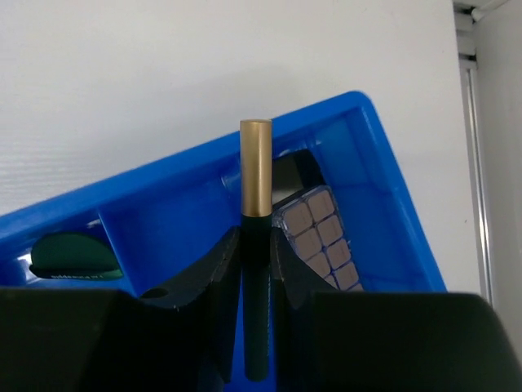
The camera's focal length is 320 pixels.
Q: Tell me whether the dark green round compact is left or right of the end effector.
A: left
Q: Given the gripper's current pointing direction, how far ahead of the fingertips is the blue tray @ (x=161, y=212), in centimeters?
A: 5.5
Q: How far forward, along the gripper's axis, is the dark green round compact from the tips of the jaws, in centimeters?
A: 0.5
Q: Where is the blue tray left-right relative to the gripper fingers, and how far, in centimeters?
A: left: 7.1
